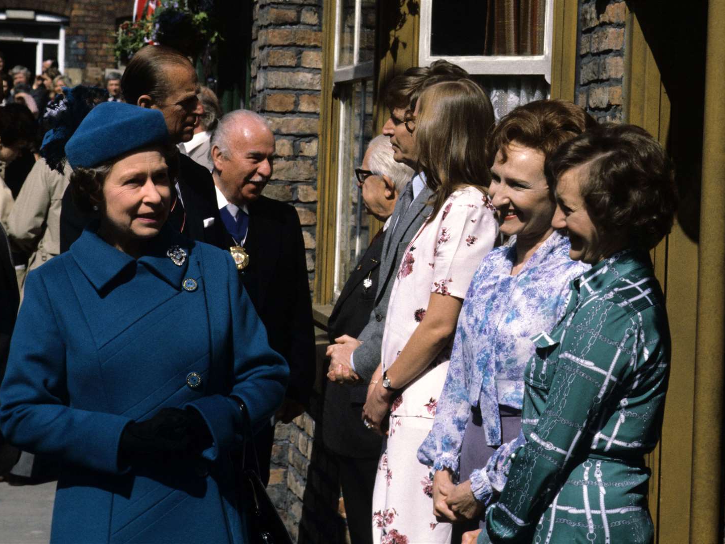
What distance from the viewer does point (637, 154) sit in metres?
2.61

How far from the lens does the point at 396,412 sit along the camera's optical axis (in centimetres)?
370

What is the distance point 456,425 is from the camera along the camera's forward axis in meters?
3.20

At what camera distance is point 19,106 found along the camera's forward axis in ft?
32.3

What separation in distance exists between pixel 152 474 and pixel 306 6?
15.0 ft

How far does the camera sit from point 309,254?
22.5 ft

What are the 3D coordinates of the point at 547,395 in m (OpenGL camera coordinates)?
(0.43, -0.28, -2.63)

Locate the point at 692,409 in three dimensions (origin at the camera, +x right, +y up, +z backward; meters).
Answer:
(1.09, -0.45, -3.78)

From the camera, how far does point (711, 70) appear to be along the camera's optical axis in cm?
310

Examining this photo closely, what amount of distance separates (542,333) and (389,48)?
2918 mm

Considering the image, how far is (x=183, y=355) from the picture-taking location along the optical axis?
2819 millimetres

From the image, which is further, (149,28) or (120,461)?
(149,28)

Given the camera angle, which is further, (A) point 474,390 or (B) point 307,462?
(B) point 307,462

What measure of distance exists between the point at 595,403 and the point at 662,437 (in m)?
1.40

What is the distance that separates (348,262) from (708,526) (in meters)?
3.42

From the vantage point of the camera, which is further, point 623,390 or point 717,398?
point 717,398

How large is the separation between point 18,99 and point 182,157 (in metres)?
11.5

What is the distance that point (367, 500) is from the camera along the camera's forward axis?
467cm

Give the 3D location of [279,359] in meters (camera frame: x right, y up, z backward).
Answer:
(-0.22, -0.23, -3.05)

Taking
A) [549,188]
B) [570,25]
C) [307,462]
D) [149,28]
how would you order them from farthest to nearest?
[149,28] > [307,462] > [570,25] > [549,188]

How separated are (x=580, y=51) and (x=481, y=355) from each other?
1.50 m

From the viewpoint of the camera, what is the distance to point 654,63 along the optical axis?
3715mm

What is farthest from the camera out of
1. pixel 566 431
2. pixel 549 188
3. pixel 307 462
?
pixel 307 462
